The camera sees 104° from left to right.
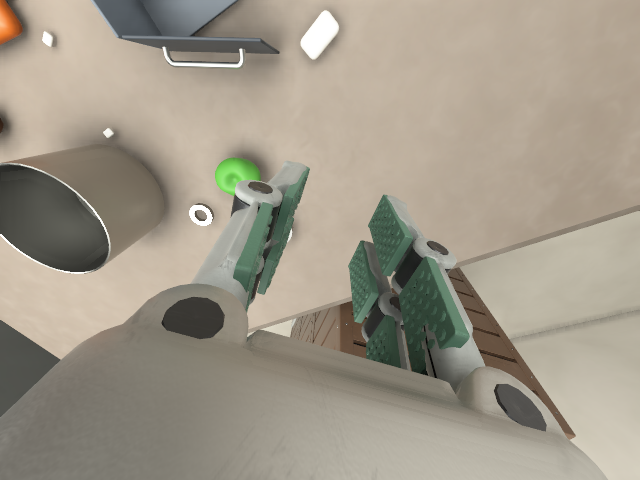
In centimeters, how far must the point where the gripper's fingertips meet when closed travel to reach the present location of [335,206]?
28.0

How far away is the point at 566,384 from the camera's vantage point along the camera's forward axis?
128.8 centimetres

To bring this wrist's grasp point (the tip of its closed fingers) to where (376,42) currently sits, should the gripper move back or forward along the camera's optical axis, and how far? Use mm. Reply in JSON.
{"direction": "forward", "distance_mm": 168}

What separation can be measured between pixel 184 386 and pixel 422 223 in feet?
1.390

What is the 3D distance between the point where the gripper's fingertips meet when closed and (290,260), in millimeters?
341

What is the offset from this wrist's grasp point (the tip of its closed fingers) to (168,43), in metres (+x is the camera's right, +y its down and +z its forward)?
(-0.158, -0.196, 0.125)

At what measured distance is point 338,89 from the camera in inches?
12.71

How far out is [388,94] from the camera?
1.057 feet

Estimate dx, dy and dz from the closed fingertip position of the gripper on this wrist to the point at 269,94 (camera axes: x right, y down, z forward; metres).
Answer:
(-0.071, -0.188, 0.201)

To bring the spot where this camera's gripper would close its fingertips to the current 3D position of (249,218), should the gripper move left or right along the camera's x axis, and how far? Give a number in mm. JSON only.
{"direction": "left", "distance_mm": 24}

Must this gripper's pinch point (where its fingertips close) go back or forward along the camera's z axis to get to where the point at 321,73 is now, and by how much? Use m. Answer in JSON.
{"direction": "forward", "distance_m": 0.186}

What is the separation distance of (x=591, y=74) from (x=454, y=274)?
0.722 meters

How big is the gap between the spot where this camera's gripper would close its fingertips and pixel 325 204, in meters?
0.279

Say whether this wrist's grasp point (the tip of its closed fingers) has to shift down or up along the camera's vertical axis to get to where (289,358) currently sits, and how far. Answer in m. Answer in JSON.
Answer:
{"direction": "down", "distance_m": 0.020}

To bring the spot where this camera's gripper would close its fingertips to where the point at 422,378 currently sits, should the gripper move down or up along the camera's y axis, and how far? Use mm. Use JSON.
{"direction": "down", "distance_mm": 28}

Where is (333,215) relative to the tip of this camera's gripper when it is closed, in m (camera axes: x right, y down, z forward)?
(0.017, -0.038, 0.283)

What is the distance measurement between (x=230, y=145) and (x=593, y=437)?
1.823 m

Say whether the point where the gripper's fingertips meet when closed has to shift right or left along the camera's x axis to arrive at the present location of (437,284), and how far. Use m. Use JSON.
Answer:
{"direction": "right", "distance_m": 0.029}

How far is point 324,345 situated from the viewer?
0.619 m

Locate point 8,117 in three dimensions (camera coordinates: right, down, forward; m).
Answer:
(-0.451, -0.178, 0.366)
